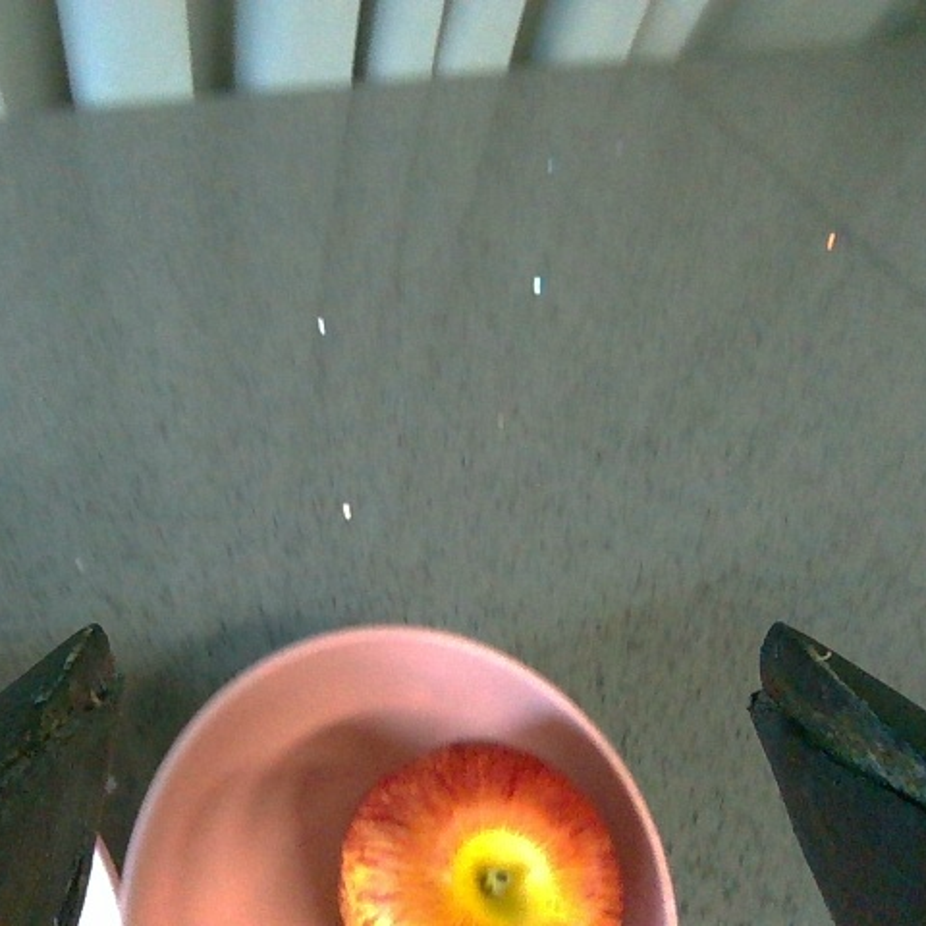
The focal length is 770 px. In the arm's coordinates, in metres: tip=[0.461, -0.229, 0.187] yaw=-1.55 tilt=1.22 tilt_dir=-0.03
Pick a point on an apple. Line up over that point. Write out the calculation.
Apple: at (477, 834)
Going straight down, the gripper lands at: (299, 890)
Offset right in the picture: about 0.036 m
Offset up in the picture: about 0.002 m
Picture right, in the arm's axes = (cos(yaw), sin(yaw)) = (cos(-1.55), sin(-1.55)) = (0.021, -1.000)
Picture up, in the arm's axes = (-sin(yaw), cos(yaw)) = (1.000, 0.021)
Move = offset right * picture right + offset up * picture up = 0.036 * (0.021, -1.000) + 0.002 * (1.000, 0.021) = (0.003, -0.036) m
Target = tip + move = (0.461, -0.229) + (0.003, -0.036) = (0.464, -0.265) m
Length of the move = sqrt(0.003^2 + (-0.036)^2) = 0.036 m
Already lined up (within 0.02 m)? 0.036 >= 0.02, so no
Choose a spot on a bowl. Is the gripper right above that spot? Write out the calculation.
Bowl: at (259, 789)
Going straight down, the gripper lands at: (299, 890)
Offset right in the picture: about -0.015 m
Offset up in the picture: about 0.022 m
Picture right, in the arm's axes = (cos(yaw), sin(yaw)) = (cos(-1.55), sin(-1.55)) = (0.021, -1.000)
Picture up, in the arm's axes = (-sin(yaw), cos(yaw)) = (1.000, 0.021)
Move = offset right * picture right + offset up * picture up = -0.015 * (0.021, -1.000) + 0.022 * (1.000, 0.021) = (0.022, 0.015) m
Target = tip + move = (0.461, -0.229) + (0.022, 0.015) = (0.483, -0.214) m
Length of the move = sqrt(0.022^2 + 0.015^2) = 0.027 m
Lined up (within 0.02 m)? 0.027 >= 0.02, so no
